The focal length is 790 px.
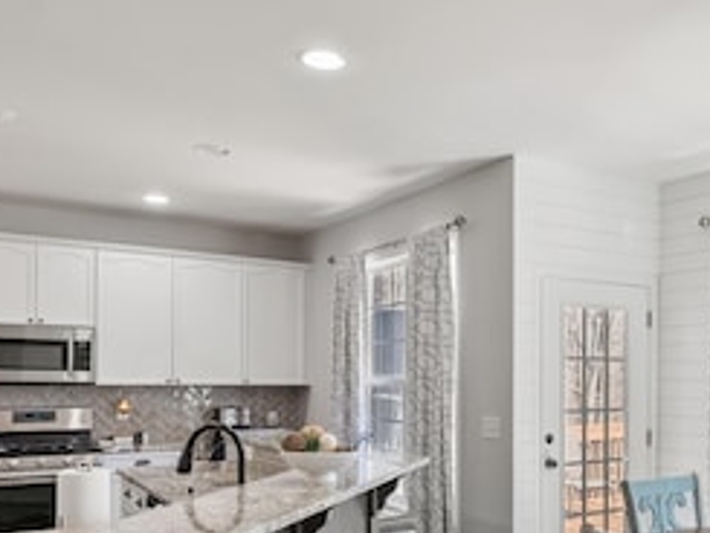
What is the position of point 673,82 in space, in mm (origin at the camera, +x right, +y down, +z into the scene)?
(1367, -781, 3285)

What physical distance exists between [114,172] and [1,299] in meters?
1.41

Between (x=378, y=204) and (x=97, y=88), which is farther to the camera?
(x=378, y=204)

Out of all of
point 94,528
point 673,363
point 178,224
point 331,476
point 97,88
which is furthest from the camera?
point 178,224

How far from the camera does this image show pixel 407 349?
5286 millimetres

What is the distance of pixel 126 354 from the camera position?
20.8 ft

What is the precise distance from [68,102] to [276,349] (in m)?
3.20

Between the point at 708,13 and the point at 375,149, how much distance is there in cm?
216

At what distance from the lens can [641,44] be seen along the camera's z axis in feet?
9.69

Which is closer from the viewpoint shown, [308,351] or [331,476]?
[331,476]

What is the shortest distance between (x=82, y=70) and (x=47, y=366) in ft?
9.81

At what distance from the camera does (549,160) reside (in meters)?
4.54

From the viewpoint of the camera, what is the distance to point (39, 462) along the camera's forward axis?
5840 millimetres

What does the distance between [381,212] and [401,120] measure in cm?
192

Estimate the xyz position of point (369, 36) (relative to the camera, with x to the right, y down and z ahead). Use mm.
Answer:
(86, -835, 3104)

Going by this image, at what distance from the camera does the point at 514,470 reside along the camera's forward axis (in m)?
4.23

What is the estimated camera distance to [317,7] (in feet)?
9.58

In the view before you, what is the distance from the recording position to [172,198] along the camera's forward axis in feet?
19.8

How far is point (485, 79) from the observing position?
11.2 ft

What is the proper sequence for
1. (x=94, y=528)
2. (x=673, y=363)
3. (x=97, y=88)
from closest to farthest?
(x=94, y=528) → (x=97, y=88) → (x=673, y=363)

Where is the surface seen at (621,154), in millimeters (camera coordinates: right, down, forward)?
(1514, -624, 4352)

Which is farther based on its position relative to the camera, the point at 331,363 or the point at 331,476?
the point at 331,363

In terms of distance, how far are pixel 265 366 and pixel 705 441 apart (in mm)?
3723
